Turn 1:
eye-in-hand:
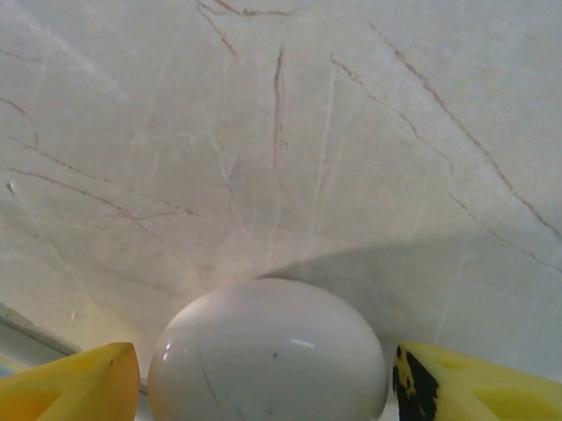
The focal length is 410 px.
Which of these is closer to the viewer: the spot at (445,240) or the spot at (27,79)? The spot at (27,79)
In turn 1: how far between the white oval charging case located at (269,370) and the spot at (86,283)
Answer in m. 0.042 meters
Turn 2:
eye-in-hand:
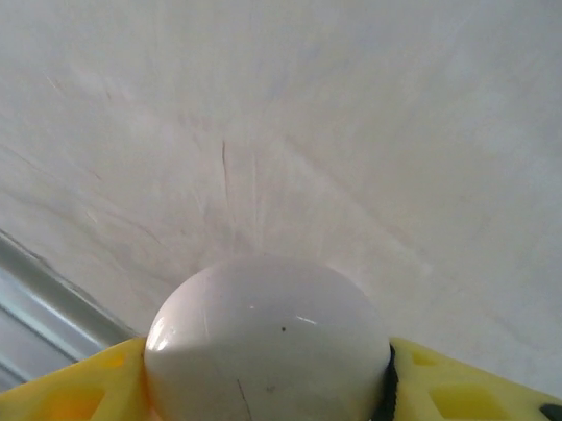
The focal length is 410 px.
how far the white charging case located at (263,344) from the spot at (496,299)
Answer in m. 0.088 meters
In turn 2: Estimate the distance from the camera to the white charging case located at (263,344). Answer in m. 0.070 meters
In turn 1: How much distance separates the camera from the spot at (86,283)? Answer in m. 0.084 meters
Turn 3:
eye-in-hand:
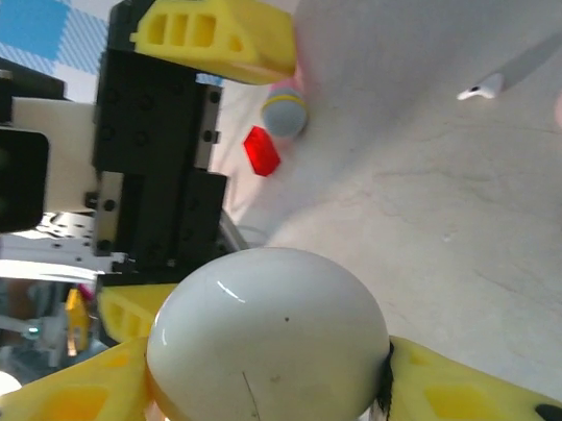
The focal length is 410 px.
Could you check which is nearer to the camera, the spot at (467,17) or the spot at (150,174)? The spot at (150,174)
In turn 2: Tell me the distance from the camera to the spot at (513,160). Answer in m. 0.112 meters
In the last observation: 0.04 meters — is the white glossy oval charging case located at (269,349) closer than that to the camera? No
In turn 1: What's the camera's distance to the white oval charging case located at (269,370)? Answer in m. 0.076 meters
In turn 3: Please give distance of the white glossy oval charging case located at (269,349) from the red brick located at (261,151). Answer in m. 0.442 meters
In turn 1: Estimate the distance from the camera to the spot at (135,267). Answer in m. 0.083 meters
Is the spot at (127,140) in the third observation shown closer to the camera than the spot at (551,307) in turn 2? No
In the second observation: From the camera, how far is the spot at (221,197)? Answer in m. 0.127 meters
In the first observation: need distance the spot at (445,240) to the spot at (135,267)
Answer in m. 0.064 meters
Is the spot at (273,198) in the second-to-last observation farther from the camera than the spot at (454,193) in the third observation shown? No
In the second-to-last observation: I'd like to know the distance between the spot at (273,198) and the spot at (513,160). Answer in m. 0.066 meters
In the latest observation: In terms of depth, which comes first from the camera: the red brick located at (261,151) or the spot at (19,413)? The spot at (19,413)
